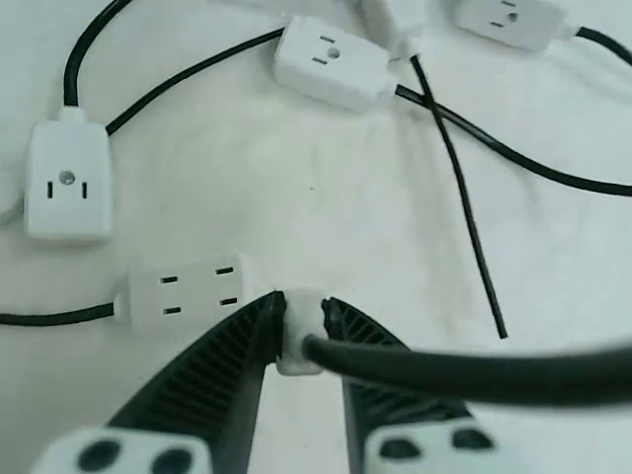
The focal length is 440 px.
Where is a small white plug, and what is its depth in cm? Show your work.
Position in the image: (520, 24)
Opposite edges: (459, 25), (567, 25)
Apparent span = 567 - 459 = 108 px
Actual span ≈ 5.2 cm
Distance from the camera = focal length × actual span / apparent span = 440 × 5.2 / 108 = 21.2 cm
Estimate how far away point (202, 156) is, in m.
0.20
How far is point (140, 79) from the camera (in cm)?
20.9
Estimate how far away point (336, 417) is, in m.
0.19
